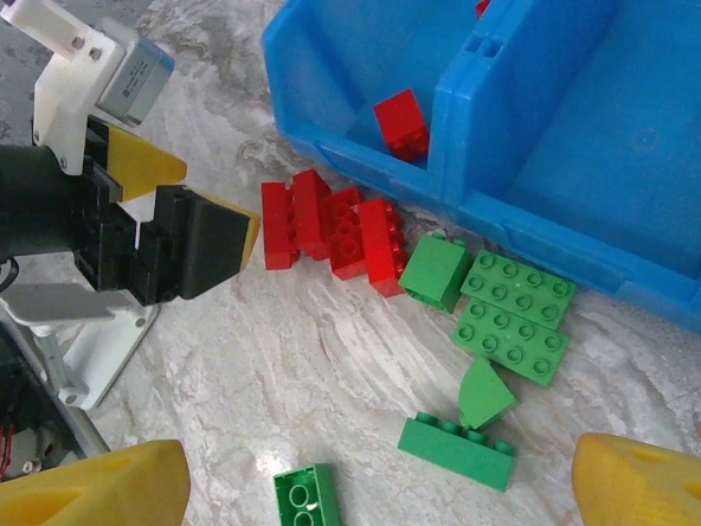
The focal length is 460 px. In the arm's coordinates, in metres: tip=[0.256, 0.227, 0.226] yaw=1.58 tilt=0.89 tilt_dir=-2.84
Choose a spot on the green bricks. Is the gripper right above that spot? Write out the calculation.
Green bricks: pixel (516, 314)
Where the gripper would land: (493, 471)
Error right in the image ~ 0.023 m
Error up in the image ~ 0.088 m
Image right, in the arm's axes = (cos(yaw), sin(yaw)) = (cos(1.58), sin(1.58)) = (-0.009, 1.000)
Image up, in the arm's axes = (-sin(yaw), cos(yaw)) = (-1.000, -0.009)
Move = error right * image right + error up * image up = 0.023 * (-0.009, 1.000) + 0.088 * (-1.000, -0.009) = (-0.088, 0.022) m
Target = tip + move = (0.256, 0.227) + (-0.088, 0.022) = (0.168, 0.249) m
Length of the move = sqrt((-0.088)**2 + 0.022**2) = 0.091 m
Lined up (within 0.02 m)? 0.091 >= 0.02, so no
